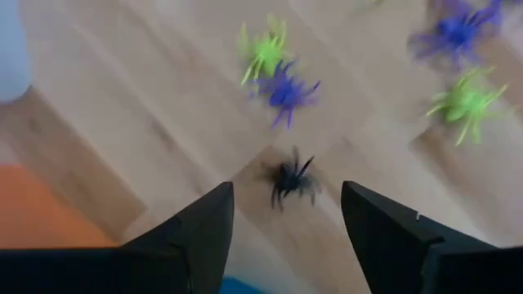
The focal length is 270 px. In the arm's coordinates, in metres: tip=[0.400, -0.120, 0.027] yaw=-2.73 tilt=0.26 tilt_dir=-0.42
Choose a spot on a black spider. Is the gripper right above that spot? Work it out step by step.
Black spider: at (289, 178)
Spot straight below the gripper: (297, 171)
Error right in the image ~ -0.004 m
Error up in the image ~ -0.005 m
Image right, in the arm's axes = (cos(yaw), sin(yaw)) = (cos(-2.73), sin(-2.73)) = (-0.916, -0.400)
Image up, in the arm's axes = (-sin(yaw), cos(yaw)) = (0.400, -0.916)
Move = error right * image right + error up * image up = -0.004 * (-0.916, -0.400) + (-0.005) * (0.400, -0.916) = (0.002, 0.006) m
New position = tip + move = (0.400, -0.120) + (0.002, 0.006) = (0.402, -0.114) m
Distance to move = sqrt(0.002**2 + 0.006**2) = 0.006 m
Lined up (within 0.02 m)? 0.006 < 0.02, so yes
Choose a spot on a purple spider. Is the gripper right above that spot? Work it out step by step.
Purple spider: at (286, 91)
Spot straight below the gripper: (297, 171)
Error right in the image ~ -0.006 m
Error up in the image ~ 0.042 m
Image right, in the arm's axes = (cos(yaw), sin(yaw)) = (cos(-2.73), sin(-2.73)) = (-0.916, -0.400)
Image up, in the arm's axes = (-sin(yaw), cos(yaw)) = (0.400, -0.916)
Move = error right * image right + error up * image up = -0.006 * (-0.916, -0.400) + 0.042 * (0.400, -0.916) = (0.022, -0.036) m
New position = tip + move = (0.400, -0.120) + (0.022, -0.036) = (0.422, -0.156) m
Distance to move = sqrt(0.022**2 + (-0.036)**2) = 0.042 m
Lined up (within 0.02 m)? 0.042 >= 0.02, so no
